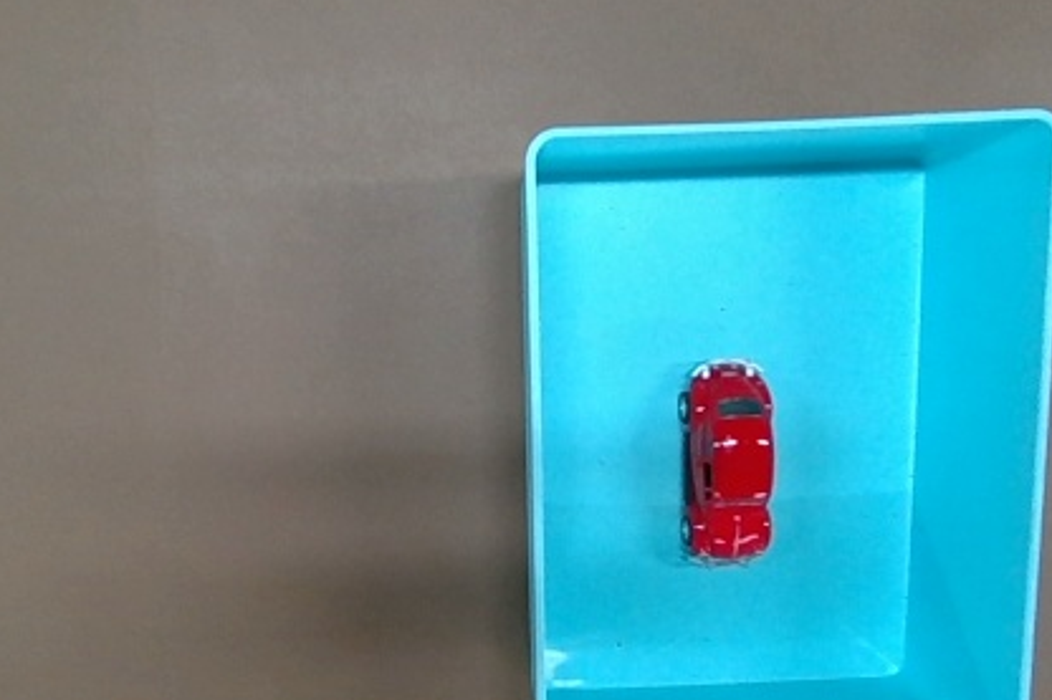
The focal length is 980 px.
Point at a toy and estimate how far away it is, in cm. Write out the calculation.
Pixel: (729, 395)
Edges: (725, 360), (729, 559)
Size in the image = sqrt((729 - 725)^2 + (559 - 360)^2) = 199 px
Real size: about 10.8 cm
Depth = focal length * real size / size in the image = 980 * 10.8 / 199 = 53.2 cm
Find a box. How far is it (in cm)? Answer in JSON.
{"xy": [868, 261], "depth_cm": 53.5}
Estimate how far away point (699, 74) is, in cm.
52.2
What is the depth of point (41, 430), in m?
0.55
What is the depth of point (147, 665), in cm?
57.4
